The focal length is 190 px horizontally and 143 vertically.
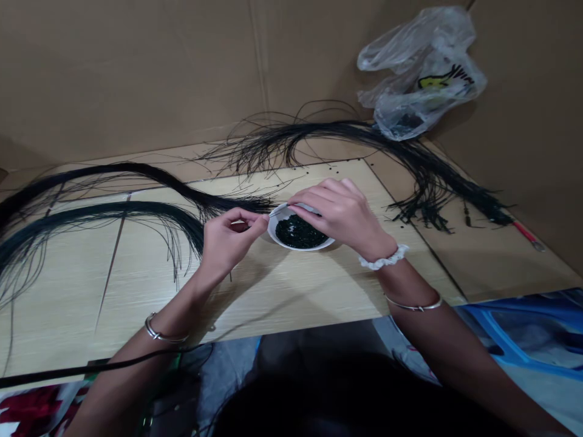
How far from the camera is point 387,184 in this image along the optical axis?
41.8 cm

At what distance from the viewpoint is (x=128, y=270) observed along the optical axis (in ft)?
1.005

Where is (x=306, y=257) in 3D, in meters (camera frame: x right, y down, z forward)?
(0.023, 0.088, 0.326)

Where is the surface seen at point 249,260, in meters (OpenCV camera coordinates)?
(-0.074, 0.098, 0.321)

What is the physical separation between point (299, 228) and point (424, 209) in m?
0.231

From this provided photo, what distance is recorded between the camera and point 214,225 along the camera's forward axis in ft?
0.730

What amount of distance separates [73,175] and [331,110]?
2.213 ft

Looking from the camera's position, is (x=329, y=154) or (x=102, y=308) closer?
(x=102, y=308)

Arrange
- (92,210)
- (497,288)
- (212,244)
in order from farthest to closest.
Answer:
(92,210) > (497,288) > (212,244)

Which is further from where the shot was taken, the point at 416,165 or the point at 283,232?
the point at 416,165

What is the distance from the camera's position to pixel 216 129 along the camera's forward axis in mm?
463

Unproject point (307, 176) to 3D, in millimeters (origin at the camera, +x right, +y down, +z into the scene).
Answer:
(32, -124, 430)

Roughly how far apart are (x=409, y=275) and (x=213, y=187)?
1.292 ft

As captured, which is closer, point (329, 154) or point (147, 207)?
point (147, 207)

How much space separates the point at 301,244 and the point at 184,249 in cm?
21.1

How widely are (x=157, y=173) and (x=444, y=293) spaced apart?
2.031 feet

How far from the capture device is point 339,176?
437 mm

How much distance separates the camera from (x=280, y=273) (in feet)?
1.018

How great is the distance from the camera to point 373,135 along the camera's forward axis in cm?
50.4

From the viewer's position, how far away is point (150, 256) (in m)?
0.319

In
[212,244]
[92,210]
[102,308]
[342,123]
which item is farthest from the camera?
[342,123]

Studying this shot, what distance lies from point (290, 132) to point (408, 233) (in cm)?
42.5

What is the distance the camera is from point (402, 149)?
1.558ft
